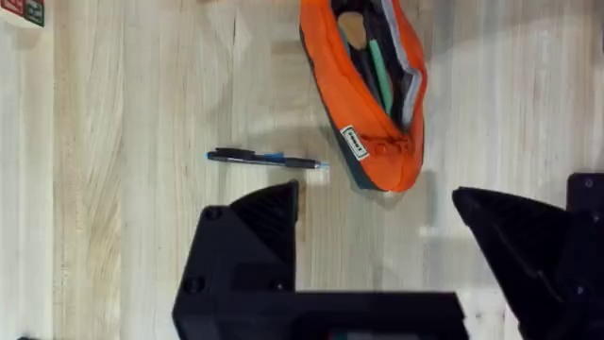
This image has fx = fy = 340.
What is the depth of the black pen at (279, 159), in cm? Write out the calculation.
Real span ≈ 14.0 cm
Opposite edges: (208, 153), (326, 163)
Span in the image = √((326 - 208)² + (163 - 153)²) = 118 px
Distance = focal length × real span / span in the image = 340 × 14.0 / 118 = 40.3 cm
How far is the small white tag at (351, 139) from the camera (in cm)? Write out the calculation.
Real span ≈ 3.6 cm
Opposite edges: (345, 128), (363, 157)
Span in the image = √((363 - 345)² + (157 - 128)²) = 34 px
Distance = focal length × real span / span in the image = 340 × 3.6 / 34 = 36.0 cm
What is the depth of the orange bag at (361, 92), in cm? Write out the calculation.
Real span ≈ 10.4 cm
Opposite edges: (325, 105), (425, 71)
Span in the image = √((425 - 325)² + (105 - 71)²) = 106 px
Distance = focal length × real span / span in the image = 340 × 10.4 / 106 = 33.4 cm
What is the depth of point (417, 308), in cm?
8.2
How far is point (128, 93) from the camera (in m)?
0.420
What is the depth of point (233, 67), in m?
0.408
